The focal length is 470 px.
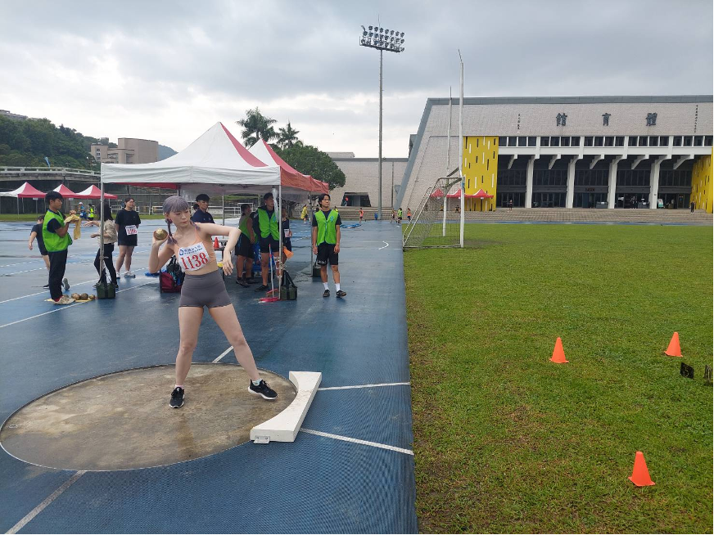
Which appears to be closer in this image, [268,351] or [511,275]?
[268,351]

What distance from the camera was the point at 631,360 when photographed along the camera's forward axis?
5613 millimetres

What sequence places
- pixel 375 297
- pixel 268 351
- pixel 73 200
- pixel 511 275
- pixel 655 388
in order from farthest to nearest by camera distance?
1. pixel 73 200
2. pixel 511 275
3. pixel 375 297
4. pixel 268 351
5. pixel 655 388

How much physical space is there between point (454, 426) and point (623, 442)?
1.32 metres

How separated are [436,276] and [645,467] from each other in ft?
30.5

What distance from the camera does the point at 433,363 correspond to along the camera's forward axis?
223 inches

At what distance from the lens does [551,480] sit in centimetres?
325

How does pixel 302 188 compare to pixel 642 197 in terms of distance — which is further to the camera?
pixel 642 197

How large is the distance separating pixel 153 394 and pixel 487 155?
64229 mm

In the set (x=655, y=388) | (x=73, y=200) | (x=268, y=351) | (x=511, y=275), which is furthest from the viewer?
(x=73, y=200)

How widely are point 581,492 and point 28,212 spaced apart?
72906 mm

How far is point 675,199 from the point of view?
223 feet

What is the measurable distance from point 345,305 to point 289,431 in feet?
17.1

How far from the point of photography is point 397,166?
75750 millimetres

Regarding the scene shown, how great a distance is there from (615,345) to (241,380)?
191 inches

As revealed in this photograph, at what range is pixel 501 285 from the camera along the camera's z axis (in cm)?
1081

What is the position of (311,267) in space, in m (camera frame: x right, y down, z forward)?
(-1.31, -0.01, 13.43)

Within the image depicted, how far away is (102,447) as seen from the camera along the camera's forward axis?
12.4ft

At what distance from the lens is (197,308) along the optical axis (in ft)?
14.4

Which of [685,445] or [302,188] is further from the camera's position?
[302,188]

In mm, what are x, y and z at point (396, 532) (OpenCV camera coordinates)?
(238, 1587, 2787)

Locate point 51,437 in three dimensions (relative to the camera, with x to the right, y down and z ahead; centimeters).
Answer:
(-259, 144, 395)

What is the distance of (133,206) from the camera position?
10891 mm
